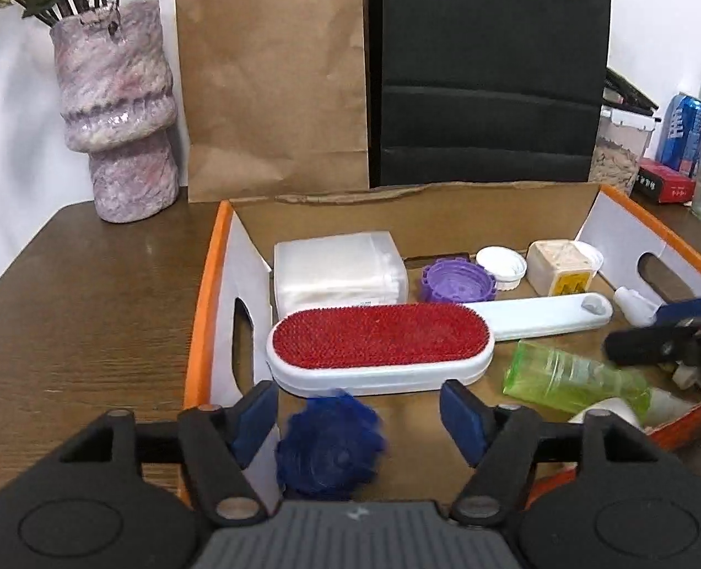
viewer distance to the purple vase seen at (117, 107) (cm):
33.5
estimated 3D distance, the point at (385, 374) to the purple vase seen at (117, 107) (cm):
35.7
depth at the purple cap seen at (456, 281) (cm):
28.5
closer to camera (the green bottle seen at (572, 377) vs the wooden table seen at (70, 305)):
green bottle
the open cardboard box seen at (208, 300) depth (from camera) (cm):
19.2
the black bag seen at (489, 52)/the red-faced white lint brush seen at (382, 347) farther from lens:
black bag
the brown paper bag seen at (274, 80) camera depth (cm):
38.6
